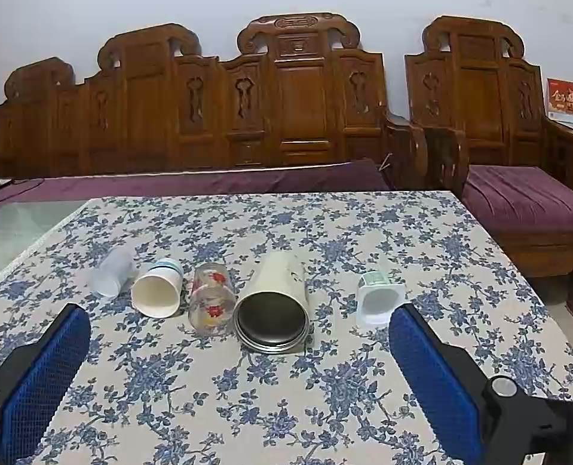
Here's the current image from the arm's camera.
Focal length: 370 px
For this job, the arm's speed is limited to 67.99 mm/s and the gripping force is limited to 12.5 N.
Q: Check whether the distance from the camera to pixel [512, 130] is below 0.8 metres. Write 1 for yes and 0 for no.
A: 0
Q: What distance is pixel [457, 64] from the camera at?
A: 1.37 metres
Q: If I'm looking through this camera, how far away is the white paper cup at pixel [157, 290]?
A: 0.50 metres
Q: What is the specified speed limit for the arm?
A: The arm's speed is limited to 67.99 mm/s.
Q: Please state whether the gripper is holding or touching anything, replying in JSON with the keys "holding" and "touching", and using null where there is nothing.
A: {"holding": null, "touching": null}
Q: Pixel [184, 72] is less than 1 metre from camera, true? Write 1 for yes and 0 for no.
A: 0
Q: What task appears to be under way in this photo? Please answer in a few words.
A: Preparing to pick up cups
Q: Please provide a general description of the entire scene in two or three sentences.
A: Several cups and cup-like containers lie on their sides on a table covered with a white cloth bearing a blue floral pattern. Behind the table stands carved wooden seating with purple cushions against a pale wall. Two blue-padded gripper fingers are visible at the lower left and lower right.
